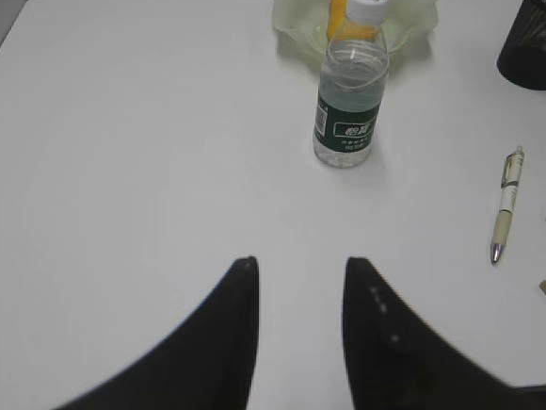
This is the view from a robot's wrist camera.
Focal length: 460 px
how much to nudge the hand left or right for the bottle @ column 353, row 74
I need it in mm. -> Right by 46 mm
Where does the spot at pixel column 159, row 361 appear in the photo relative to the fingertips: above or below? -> Below
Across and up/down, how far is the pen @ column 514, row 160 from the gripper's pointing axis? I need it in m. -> Right by 0.212 m; down by 0.081 m
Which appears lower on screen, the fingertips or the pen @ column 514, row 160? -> The fingertips
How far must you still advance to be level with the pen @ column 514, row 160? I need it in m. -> Approximately 0.326 m
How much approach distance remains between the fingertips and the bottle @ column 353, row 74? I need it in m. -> Approximately 0.275 m
